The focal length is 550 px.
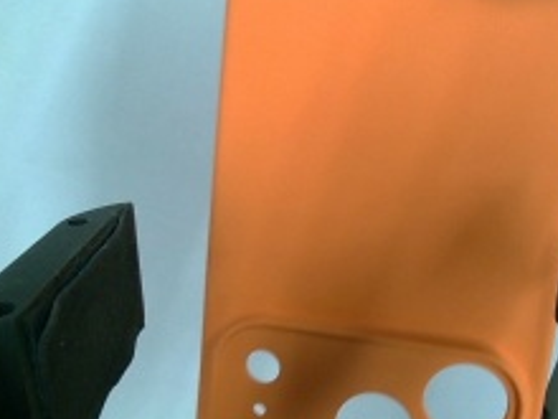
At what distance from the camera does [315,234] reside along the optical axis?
0.11m

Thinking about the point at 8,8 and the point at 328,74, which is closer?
the point at 328,74

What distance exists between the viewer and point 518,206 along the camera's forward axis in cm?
10.6

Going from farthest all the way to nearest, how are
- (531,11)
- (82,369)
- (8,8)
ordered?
1. (8,8)
2. (531,11)
3. (82,369)

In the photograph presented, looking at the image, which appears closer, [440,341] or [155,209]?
[440,341]

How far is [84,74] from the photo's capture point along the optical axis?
0.20 meters

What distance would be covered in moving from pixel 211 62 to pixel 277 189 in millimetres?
115

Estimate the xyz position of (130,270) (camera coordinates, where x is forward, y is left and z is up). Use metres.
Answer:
(0.092, 0.024, -0.010)

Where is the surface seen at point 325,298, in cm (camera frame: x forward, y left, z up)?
(11.3, -1.0, -1.9)

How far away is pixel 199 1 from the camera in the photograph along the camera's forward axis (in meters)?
0.21

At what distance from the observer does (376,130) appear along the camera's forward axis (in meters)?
0.11

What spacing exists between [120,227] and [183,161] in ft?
0.41

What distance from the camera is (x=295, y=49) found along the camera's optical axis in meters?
0.11

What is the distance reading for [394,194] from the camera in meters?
0.11

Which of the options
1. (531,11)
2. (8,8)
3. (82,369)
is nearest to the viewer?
(82,369)

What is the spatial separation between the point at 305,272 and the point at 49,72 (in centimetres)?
13.8

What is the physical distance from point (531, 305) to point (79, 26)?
0.582ft

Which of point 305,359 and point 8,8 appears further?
point 8,8

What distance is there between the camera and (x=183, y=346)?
212mm

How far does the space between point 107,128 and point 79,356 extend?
0.464ft

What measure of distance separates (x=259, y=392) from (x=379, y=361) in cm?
2.6

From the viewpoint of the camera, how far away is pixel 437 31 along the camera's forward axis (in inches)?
4.18

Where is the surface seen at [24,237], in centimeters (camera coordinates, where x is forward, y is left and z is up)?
(20.2, 9.0, -1.0)
